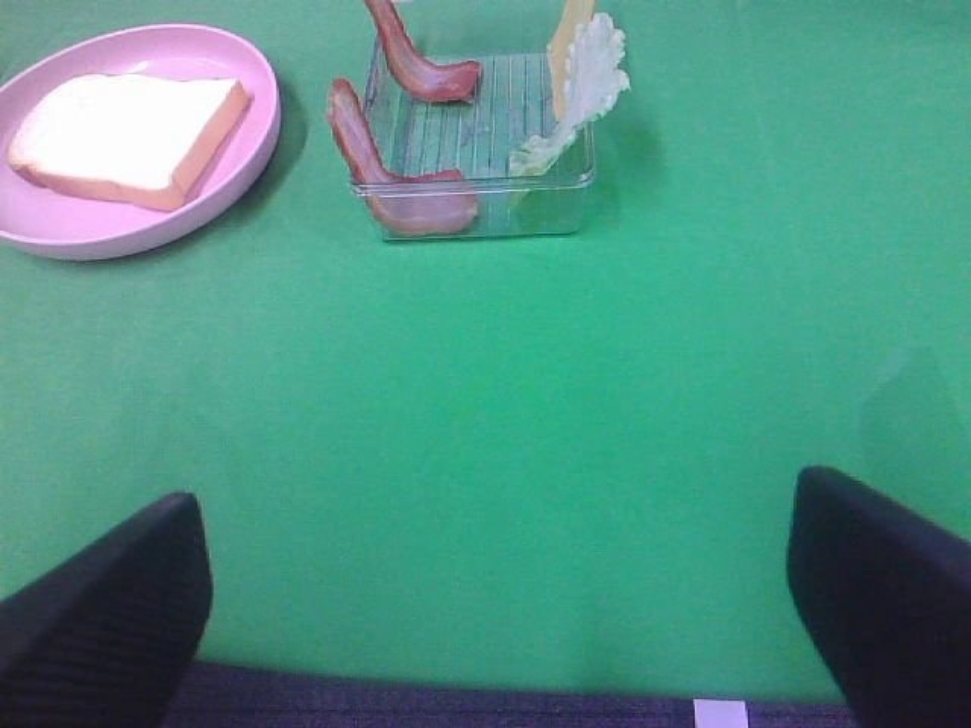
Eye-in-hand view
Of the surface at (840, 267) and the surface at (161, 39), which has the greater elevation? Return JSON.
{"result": "surface at (161, 39)"}

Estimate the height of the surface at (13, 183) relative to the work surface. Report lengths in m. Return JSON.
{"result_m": 0.016}

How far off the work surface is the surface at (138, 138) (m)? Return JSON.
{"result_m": 0.027}

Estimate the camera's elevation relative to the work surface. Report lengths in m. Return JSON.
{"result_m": 0.328}

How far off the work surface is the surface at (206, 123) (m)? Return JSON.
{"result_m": 0.025}

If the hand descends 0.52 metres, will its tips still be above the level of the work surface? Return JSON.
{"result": false}

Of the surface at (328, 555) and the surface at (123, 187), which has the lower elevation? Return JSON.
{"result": "surface at (328, 555)"}

